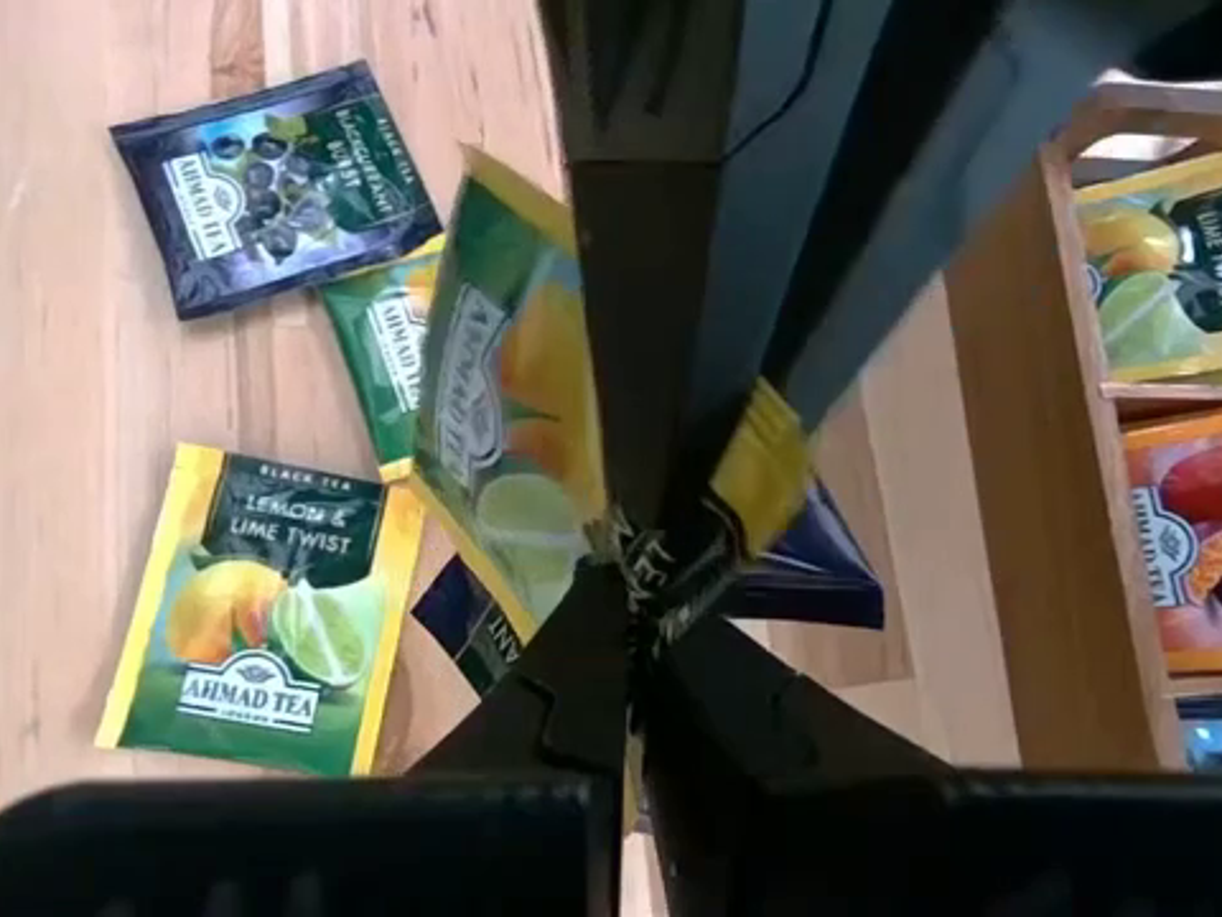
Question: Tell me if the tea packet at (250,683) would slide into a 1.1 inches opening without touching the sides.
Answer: no

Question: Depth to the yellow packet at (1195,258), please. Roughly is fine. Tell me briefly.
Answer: 9 inches, roughly.

